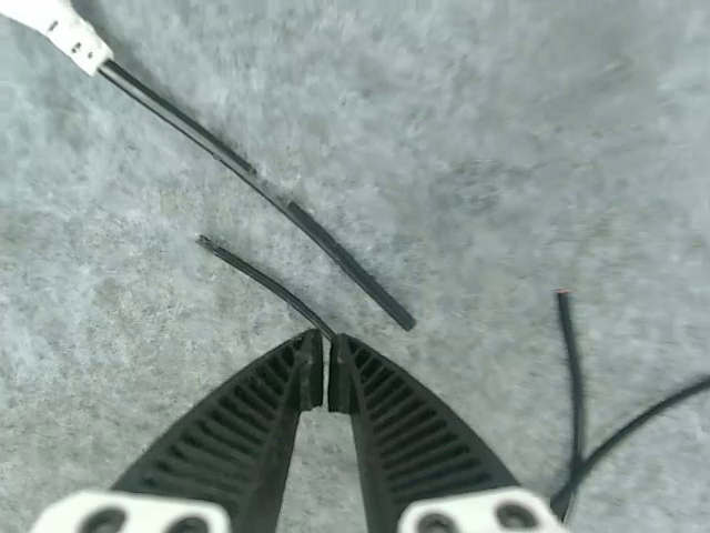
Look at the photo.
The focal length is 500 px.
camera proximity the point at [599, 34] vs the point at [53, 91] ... point at [53, 91]
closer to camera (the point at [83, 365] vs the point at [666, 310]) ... point at [83, 365]
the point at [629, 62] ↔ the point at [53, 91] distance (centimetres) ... 19.5
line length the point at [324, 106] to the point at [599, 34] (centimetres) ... 10.2
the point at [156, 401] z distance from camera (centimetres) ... 18.1
